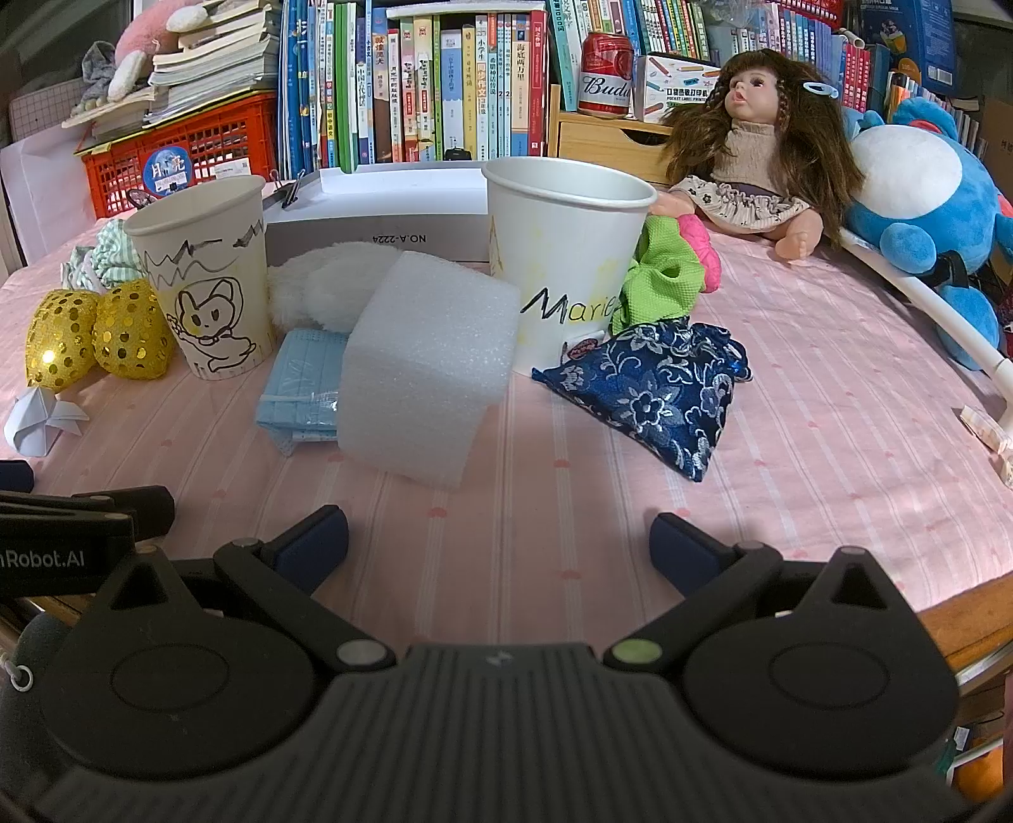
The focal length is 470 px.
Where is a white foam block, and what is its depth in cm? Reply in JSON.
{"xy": [430, 347], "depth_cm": 13.3}
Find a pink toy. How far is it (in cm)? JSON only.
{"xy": [691, 226], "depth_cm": 23.6}
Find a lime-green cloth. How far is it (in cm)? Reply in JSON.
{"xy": [663, 284], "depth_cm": 21.2}
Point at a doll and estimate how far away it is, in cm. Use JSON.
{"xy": [761, 156], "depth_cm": 37.6}
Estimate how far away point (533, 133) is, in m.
0.532
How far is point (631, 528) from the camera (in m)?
0.152
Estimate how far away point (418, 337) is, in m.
0.135
